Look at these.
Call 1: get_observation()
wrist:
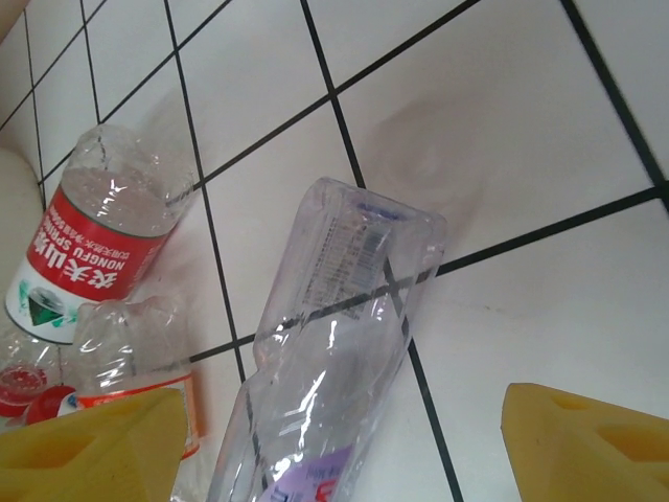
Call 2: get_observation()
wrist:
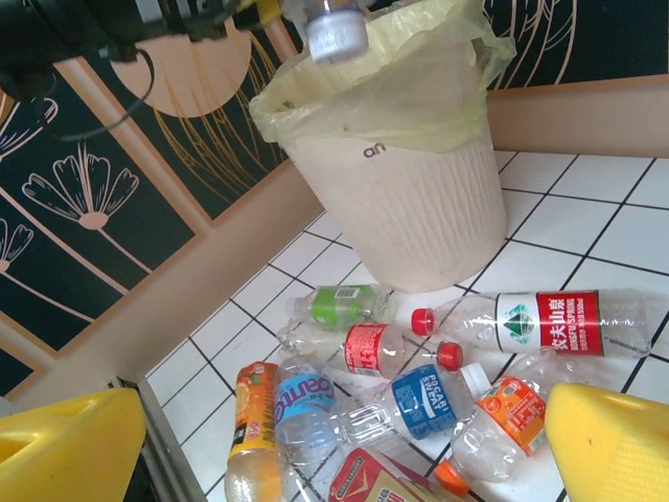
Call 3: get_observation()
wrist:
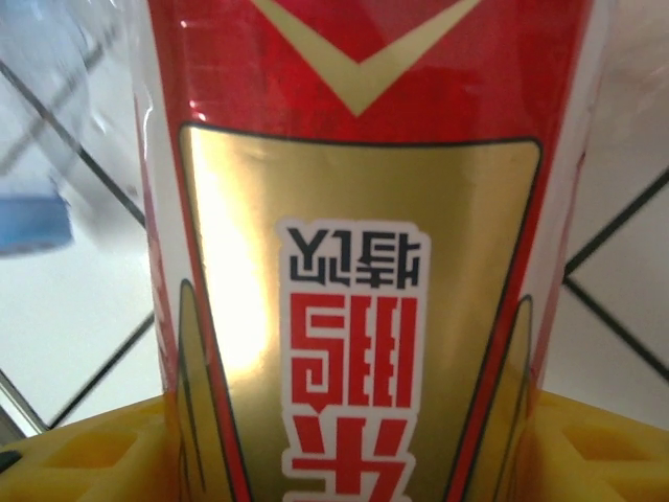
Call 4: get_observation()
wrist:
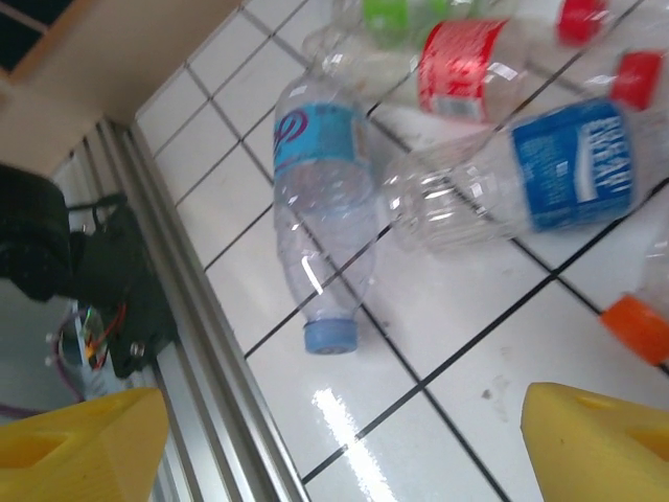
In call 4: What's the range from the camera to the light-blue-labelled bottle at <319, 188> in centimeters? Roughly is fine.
26 cm.
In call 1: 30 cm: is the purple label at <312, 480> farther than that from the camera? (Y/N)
N.
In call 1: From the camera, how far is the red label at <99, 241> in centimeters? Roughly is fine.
22 cm.
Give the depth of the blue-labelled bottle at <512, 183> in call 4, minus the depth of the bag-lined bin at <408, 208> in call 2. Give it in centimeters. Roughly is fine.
-26 cm.
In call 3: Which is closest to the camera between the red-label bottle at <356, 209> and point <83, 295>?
The red-label bottle at <356, 209>.
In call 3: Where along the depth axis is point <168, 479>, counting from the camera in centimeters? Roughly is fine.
7 cm.
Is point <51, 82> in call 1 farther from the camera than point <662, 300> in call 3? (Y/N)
Y.
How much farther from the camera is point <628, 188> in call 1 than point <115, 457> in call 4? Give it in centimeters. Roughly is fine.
6 cm.
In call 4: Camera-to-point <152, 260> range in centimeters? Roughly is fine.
41 cm.
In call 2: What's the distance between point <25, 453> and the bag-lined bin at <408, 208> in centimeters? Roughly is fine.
43 cm.
